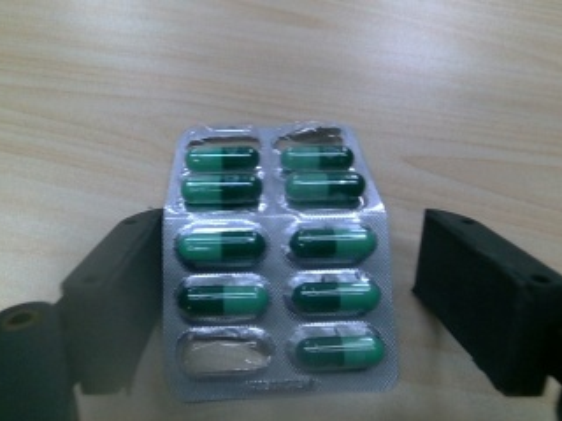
distance from camera to the surface at x=492, y=107? I need it in inches.
=> 5.3
So how far away from us is the surface at x=306, y=292 in this picture? I need it in inches.
=> 3.0
Where in the image can you see the table?
=> x=20, y=106
